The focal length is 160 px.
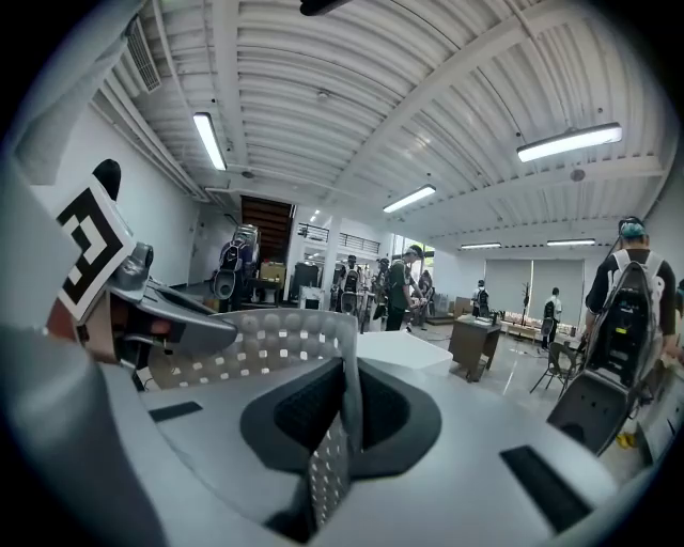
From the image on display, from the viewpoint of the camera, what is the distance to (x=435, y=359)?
1104mm

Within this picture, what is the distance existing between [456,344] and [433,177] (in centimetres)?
252.9

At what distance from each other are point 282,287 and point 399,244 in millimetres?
3581

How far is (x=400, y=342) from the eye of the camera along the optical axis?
4.830ft

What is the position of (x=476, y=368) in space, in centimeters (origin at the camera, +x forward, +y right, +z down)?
(150.9, 163.4, 113.6)

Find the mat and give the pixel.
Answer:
(268, 346)

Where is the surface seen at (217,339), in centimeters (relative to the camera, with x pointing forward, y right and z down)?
(11.7, -11.4, 5.6)

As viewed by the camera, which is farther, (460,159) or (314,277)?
(314,277)

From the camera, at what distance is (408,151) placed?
68.95 inches

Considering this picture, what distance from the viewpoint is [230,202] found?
10.946 feet

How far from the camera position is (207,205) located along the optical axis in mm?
3498

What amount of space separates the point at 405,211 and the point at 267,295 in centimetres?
367.4

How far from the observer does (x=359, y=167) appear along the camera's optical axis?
2.106 meters

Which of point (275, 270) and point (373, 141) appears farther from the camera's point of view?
point (275, 270)

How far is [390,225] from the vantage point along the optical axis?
4.331m

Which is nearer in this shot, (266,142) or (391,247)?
(266,142)

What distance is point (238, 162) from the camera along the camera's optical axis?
1.990 meters

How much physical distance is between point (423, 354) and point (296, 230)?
3567 mm
